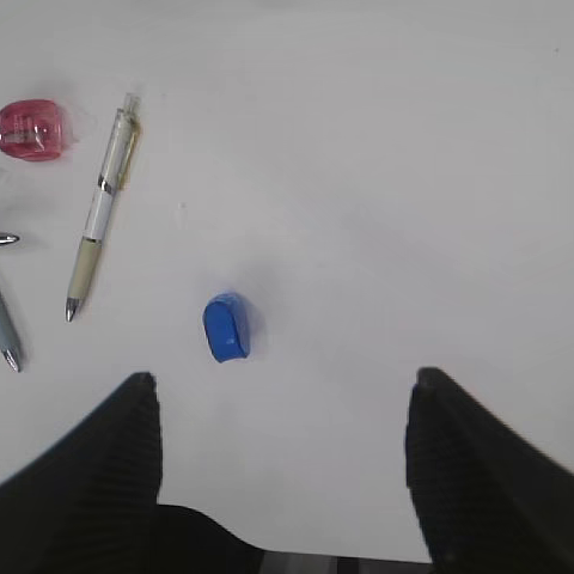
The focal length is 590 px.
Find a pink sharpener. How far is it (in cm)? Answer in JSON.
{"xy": [28, 127], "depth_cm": 36.7}
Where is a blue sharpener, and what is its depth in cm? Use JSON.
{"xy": [226, 329], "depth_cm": 33.4}
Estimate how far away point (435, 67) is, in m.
0.351
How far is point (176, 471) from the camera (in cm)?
37.6
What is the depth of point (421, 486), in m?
0.110
